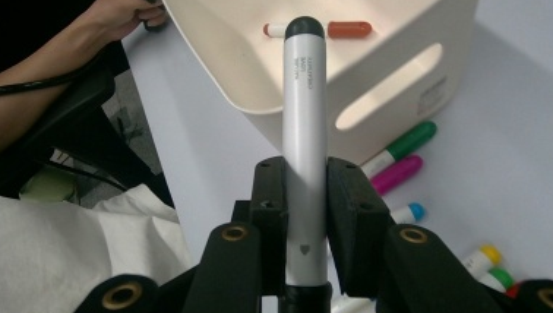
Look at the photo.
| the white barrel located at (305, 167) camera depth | 10 centimeters |
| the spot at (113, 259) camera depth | 41 centimeters |
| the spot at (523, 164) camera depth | 25 centimeters |
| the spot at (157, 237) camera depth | 42 centimeters |
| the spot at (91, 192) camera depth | 144 centimeters |
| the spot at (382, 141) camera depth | 27 centimeters |
